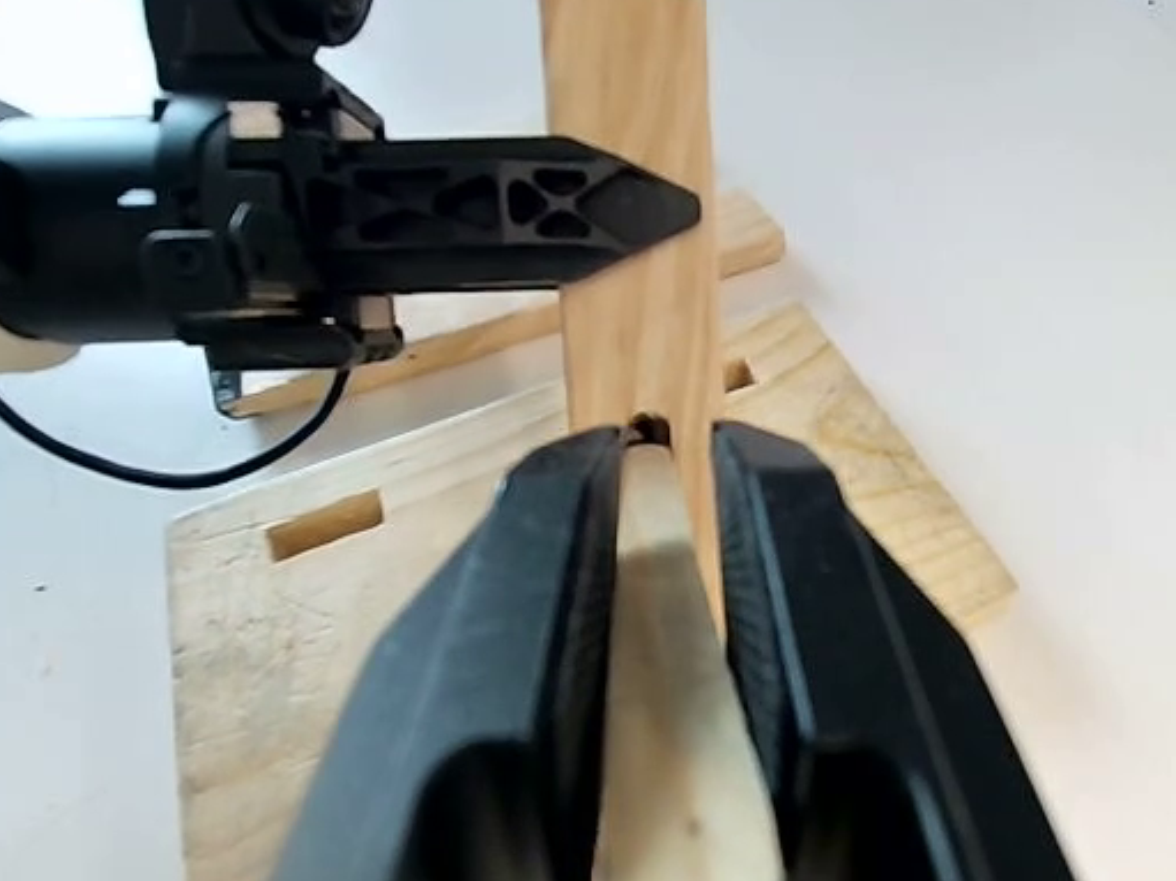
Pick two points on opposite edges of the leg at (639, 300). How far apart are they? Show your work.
Physical span ≈ 3.3 cm
Opposite edges: (561, 305), (715, 296)
Span in the image = √((715 − 561)² + (305 − 296)²) = 154 px
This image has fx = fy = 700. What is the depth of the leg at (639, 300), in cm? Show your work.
Distance = focal length × physical span / span in the image = 700 × 3.3 / 154 = 15.0 cm
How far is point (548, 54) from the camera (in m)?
0.145
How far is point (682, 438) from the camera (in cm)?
15.0
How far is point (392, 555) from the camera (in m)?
0.219
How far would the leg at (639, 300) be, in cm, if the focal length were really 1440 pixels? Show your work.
Distance = focal length × physical span / span in the image = 1440 × 3.3 / 154 = 30.9 cm
